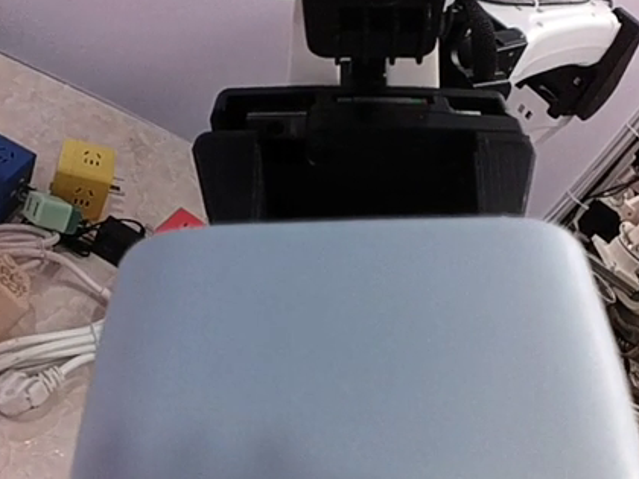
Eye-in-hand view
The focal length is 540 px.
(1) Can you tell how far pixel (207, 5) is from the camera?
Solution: Close to 696 mm.
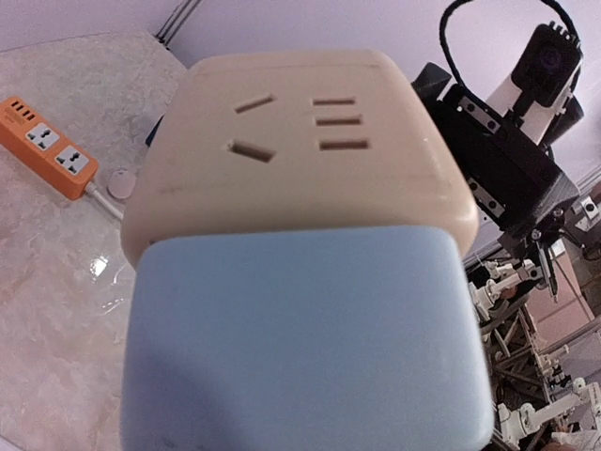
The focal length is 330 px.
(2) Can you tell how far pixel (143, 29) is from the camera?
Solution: Close to 633 mm.
